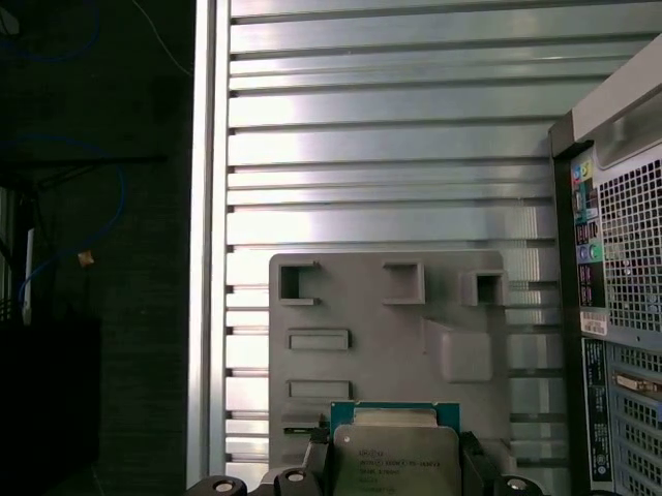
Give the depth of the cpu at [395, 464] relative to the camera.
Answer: 14.1 centimetres
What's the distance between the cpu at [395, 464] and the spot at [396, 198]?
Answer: 28.5 centimetres
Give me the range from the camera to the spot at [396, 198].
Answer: 39.3 centimetres
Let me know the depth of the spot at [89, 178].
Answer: 135.8 centimetres
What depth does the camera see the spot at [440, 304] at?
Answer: 37.6 centimetres
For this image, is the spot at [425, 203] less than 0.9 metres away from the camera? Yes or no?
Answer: Yes
